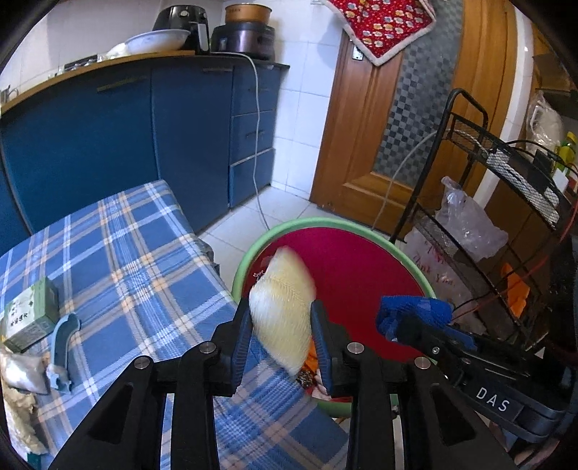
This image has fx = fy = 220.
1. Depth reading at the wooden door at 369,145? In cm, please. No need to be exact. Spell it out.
ninety-five centimetres
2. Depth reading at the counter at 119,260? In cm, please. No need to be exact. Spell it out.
nineteen centimetres
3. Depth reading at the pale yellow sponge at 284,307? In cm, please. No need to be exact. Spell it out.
ten centimetres
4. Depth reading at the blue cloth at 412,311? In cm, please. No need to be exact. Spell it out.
fourteen centimetres
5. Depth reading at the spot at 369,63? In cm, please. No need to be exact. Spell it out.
sixty-nine centimetres
